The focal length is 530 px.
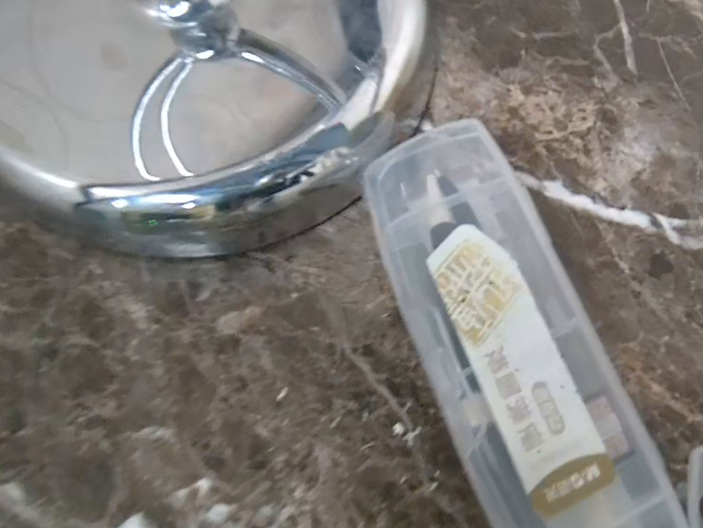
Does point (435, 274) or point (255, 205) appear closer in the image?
point (435, 274)

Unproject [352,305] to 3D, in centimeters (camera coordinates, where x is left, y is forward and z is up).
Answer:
(-0.2, 16.0, -1.2)

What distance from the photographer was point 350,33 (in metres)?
0.175

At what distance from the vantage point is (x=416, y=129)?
18.0cm

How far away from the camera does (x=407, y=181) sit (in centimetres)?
15.4

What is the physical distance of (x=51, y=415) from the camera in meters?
0.162

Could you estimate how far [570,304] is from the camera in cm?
13.4

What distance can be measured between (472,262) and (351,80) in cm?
6.5

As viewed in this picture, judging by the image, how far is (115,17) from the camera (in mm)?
185

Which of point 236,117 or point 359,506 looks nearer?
point 359,506

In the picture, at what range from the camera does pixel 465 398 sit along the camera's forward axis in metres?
0.128

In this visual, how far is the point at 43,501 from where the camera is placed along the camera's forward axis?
0.503 ft

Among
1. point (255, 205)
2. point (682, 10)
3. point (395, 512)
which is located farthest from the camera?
point (682, 10)

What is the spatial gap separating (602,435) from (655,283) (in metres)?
0.055

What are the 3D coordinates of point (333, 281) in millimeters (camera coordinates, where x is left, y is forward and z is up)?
(3, 164, -5)

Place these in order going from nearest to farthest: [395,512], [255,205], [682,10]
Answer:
[395,512]
[255,205]
[682,10]

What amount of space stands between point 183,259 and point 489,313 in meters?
0.091

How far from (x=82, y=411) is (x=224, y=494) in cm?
4.3

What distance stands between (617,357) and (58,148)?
0.162 m

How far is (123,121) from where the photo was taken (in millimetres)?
172

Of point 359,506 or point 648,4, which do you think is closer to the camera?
point 359,506

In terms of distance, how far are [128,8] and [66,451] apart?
0.118m

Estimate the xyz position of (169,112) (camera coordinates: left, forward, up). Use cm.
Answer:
(4.6, 17.1, 3.8)
